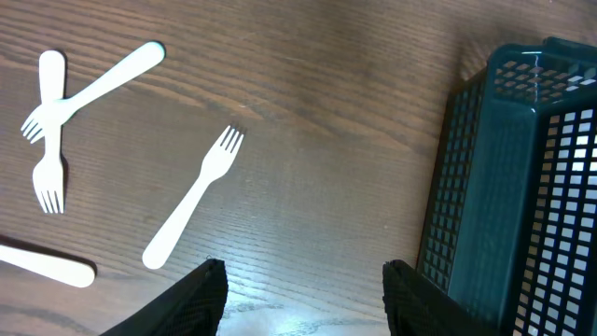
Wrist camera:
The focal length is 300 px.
Q: In the wrist camera's frame, what's the left/right, up/down and forward/back translation from the white utensil handle at pixel (159, 250) to the basket at pixel (506, 253)? [inches] A rough figure will do. Use signs: + is right and up and forward.
A: [14, 0, 1]
Q: In image coordinates, must the white utensil handle at pixel (159, 250) move up or down to reach the white fork at pixel (218, 160)?
A: up
Q: Moving the white fork at pixel (218, 160) horizontally to reach the basket at pixel (506, 253): right or left?
A: right
